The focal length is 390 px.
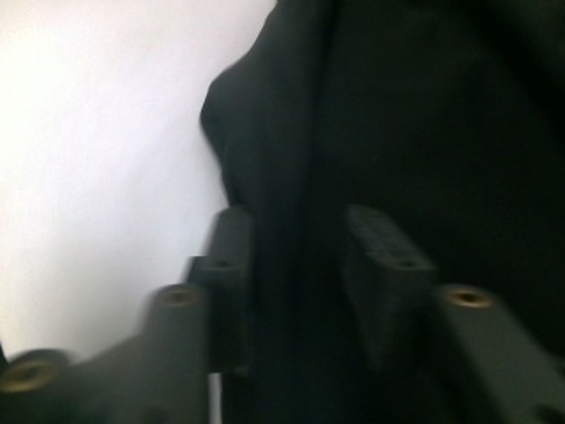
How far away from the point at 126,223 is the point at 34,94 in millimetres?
84

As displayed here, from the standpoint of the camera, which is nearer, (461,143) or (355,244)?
(355,244)

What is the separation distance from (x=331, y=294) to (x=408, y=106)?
0.303 ft

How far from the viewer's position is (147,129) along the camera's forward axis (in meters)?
0.157

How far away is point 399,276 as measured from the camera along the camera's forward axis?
75 millimetres

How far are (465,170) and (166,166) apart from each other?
11.8 cm

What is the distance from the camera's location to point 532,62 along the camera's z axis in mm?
172

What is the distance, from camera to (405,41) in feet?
0.596

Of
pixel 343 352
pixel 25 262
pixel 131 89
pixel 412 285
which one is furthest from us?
pixel 131 89

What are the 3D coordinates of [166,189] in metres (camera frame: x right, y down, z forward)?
(-0.044, -0.008, 0.145)

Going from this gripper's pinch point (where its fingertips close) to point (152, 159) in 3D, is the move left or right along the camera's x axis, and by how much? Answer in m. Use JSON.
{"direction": "left", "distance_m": 0.055}

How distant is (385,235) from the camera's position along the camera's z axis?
9.0 cm

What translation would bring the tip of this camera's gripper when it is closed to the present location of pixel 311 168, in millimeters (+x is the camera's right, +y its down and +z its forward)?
(8, -24, 41)

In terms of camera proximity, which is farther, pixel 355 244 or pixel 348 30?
pixel 348 30

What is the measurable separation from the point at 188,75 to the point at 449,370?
153 millimetres

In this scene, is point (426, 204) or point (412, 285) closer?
point (412, 285)

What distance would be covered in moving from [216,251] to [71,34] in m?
0.166

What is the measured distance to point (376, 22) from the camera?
18.6cm

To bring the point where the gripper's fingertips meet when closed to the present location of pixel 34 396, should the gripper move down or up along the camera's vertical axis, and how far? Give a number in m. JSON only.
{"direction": "down", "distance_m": 0.019}

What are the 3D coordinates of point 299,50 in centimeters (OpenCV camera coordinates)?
(0.7, -7.2, 17.0)

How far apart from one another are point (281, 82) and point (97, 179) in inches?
3.37

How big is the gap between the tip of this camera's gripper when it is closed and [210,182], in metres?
0.045

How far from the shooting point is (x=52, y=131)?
0.518 feet

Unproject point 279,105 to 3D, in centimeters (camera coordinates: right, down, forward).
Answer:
(-0.1, -4.5, 16.1)

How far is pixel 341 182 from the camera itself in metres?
0.149

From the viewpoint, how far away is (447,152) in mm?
159

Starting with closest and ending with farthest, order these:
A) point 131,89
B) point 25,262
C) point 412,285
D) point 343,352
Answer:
point 412,285 < point 343,352 < point 25,262 < point 131,89
